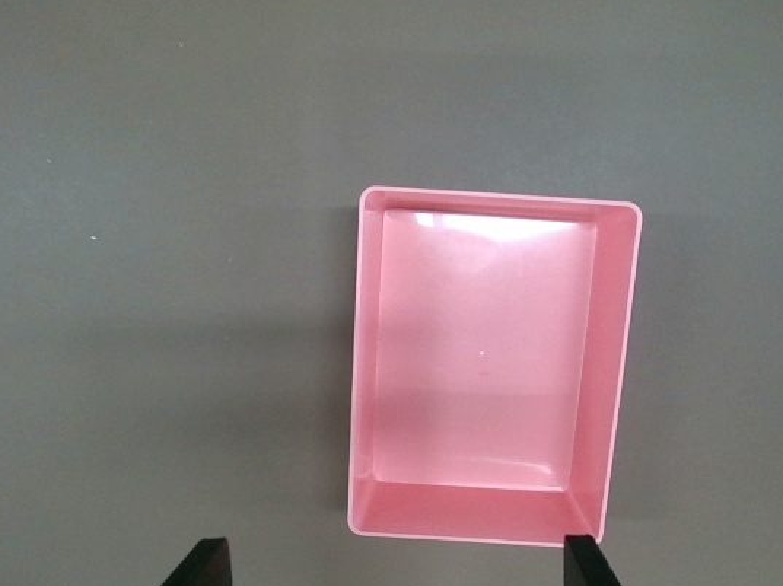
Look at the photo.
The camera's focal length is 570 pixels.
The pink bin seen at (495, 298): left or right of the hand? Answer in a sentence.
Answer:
Pretty sure it's right.
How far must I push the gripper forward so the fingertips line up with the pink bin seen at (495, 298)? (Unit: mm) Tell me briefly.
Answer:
435 mm from the fingertips.
